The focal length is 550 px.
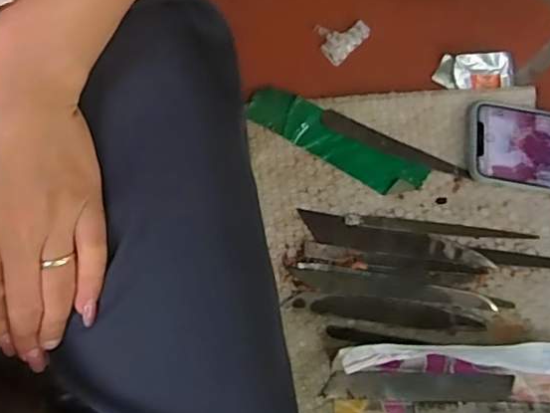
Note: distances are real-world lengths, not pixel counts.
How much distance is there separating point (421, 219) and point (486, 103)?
12.7cm

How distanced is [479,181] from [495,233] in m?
0.05

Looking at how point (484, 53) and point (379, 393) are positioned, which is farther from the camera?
point (484, 53)

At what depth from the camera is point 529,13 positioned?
1.940ft

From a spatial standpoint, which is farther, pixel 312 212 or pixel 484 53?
pixel 484 53

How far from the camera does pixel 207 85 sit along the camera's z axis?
30.8cm

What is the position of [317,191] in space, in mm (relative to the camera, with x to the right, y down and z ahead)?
(36, -15, 509)

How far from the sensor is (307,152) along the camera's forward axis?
0.51m

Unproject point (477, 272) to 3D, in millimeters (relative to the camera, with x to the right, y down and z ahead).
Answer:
(172, 55, 512)

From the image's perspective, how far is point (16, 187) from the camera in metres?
0.23

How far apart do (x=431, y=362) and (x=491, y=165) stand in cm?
18.2

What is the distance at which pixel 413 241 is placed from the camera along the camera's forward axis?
505 millimetres

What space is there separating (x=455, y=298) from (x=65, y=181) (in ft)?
1.20

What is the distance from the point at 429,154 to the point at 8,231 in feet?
1.30

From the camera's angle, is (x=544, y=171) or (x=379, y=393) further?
(x=544, y=171)

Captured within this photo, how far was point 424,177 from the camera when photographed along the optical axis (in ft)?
1.73

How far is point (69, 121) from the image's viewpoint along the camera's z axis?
0.846 feet

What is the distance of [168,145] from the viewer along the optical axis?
273 mm

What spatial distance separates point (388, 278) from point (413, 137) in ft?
0.43

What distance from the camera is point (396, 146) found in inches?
20.71

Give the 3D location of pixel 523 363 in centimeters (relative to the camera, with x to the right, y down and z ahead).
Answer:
(19.7, 12.5, 48.9)
